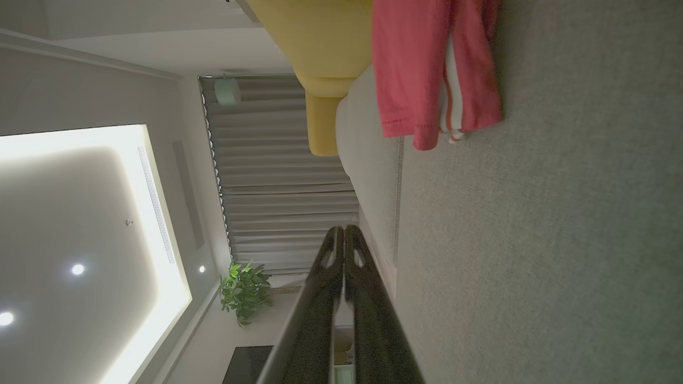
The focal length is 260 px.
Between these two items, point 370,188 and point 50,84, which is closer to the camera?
point 370,188

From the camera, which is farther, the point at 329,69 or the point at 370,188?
the point at 329,69

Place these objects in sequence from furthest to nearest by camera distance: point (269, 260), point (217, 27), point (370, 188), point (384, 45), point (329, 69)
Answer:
point (269, 260) → point (217, 27) → point (329, 69) → point (370, 188) → point (384, 45)

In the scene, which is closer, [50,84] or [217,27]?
[217,27]

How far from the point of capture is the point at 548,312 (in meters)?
0.132

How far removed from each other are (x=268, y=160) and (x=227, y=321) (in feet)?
7.271

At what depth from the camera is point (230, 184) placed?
377.9 centimetres

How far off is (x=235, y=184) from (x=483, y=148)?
3.973 meters

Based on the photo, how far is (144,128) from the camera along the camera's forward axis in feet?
8.706

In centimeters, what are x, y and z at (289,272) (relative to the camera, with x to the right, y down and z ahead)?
(-86.3, 98.7, 432.5)

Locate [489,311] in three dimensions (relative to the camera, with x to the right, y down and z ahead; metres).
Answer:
(0.100, 0.067, 0.177)

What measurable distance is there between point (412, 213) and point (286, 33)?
0.606 meters

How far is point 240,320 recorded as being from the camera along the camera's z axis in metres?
3.322

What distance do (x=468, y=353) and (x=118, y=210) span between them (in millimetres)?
3295

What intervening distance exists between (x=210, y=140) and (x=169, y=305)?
2170 mm

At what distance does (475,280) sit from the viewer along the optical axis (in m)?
0.191

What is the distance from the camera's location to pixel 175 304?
3.205 m

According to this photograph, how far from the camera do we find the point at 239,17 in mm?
1492

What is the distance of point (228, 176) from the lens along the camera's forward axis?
12.268 feet

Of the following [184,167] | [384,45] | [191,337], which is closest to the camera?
[384,45]

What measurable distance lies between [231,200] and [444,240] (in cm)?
401.8

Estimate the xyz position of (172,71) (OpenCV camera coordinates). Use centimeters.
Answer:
(-189.1, -158.2, 286.2)

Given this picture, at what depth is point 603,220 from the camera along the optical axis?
104mm
